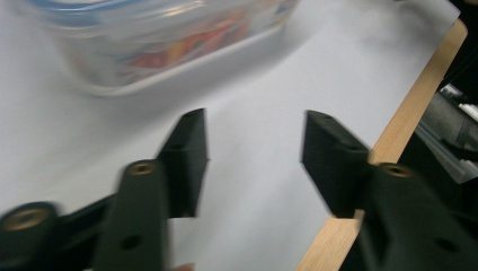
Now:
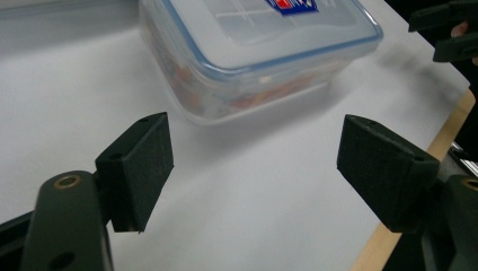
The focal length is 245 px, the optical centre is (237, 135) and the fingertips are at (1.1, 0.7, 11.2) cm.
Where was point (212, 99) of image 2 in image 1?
[98, 59]
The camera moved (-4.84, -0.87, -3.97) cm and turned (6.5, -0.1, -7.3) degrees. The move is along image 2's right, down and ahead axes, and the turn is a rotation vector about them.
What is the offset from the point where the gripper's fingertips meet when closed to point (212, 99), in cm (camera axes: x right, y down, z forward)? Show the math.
In image 1: (98, 59)
Lens distortion: small
Corrected for the turn = (98, 59) rotated by (-6.5, 0.1, 7.3) degrees = (112, 72)
Disparity in x = 112 − 212 = -100 px
Pixels from centre = 112 − 237 = -125 px
Depth = (focal length × move right − pixels from centre × move ahead) ÷ disparity = (245 × (-4.84) − (-125) × (-3.97)) ÷ (-100) = (-1185.8 − 496.25) ÷ (-100) = -1682.05 ÷ (-100) = 16.8 cm
Right of the camera = (x − centre x) × depth ÷ focal length = (212 − 237) × 16.8 ÷ 245 = -1.7 cm
Down from the camera = (y − centre y) × depth ÷ focal length = (99 − 135) × 16.8 ÷ 245 = -2.5 cm
From the fingertips = (right, down, depth) − fingertips = (-1.7, -2.5, 16.8) − (1.1, 0.7, 11.2) = (-2.8, -3.2, 5.6) cm
Between the fingers? no
